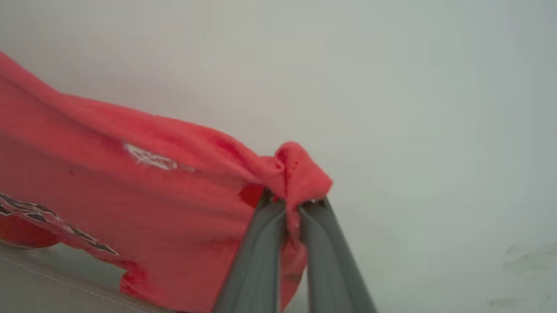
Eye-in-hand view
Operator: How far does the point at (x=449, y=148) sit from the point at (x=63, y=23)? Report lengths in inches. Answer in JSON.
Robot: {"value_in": 16.6}
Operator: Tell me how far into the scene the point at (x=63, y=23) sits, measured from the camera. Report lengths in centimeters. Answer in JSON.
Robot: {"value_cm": 26.5}
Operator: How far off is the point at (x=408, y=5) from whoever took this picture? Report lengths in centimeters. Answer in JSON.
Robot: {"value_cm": 21.2}
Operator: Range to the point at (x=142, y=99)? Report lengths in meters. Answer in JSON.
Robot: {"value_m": 0.289}
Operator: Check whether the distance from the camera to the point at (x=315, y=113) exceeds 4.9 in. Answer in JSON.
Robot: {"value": true}
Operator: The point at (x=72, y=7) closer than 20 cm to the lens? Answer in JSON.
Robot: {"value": false}
